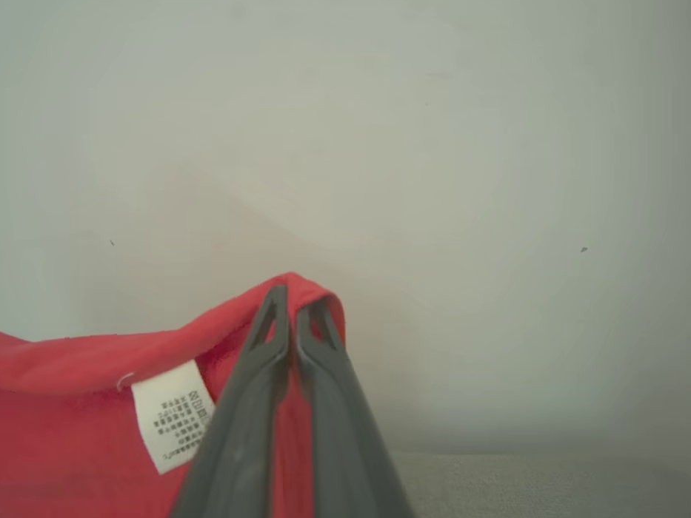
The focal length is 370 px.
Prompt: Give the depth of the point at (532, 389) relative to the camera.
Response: It's about 48.9 cm away.

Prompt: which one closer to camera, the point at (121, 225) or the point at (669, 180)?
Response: The point at (669, 180) is closer.

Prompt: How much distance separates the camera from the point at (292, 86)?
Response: Somewhere near 36.7 cm.

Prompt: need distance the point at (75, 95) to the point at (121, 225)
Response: Close to 15.7 cm.

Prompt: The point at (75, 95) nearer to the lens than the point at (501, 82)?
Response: no

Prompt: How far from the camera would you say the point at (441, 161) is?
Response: Somewhere near 38.7 cm.

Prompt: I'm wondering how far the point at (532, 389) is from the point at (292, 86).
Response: roughly 47.5 cm

